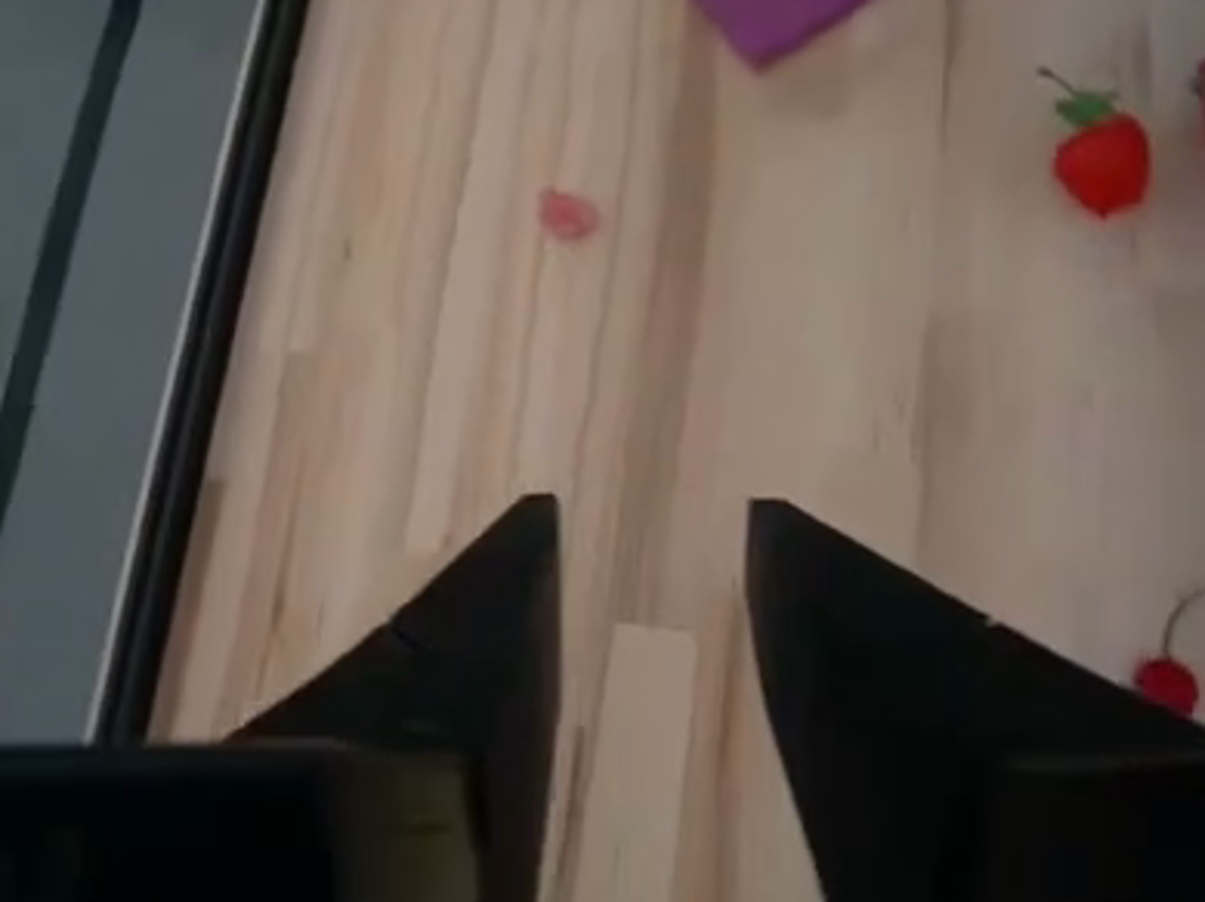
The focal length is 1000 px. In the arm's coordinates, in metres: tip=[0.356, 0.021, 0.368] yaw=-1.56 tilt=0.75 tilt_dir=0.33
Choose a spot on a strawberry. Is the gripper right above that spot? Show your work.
Strawberry: at (1101, 165)
Going straight down, the gripper lands at: (826, 700)
Gap right in the image ~ 0.143 m
Gap up in the image ~ 0.223 m
Image right, in the arm's axes = (cos(yaw), sin(yaw)) = (cos(-1.56), sin(-1.56)) = (0.011, -1.000)
Image up, in the arm's axes = (-sin(yaw), cos(yaw)) = (1.000, 0.011)
Move = gap right * image right + gap up * image up = 0.143 * (0.011, -1.000) + 0.223 * (1.000, 0.011) = (0.225, -0.141) m
New position = tip + move = (0.356, 0.021) + (0.225, -0.141) = (0.581, -0.120) m
Length of the move = sqrt(0.225**2 + (-0.141)**2) = 0.266 m
Lined up (within 0.02 m)? 0.266 >= 0.02, so no
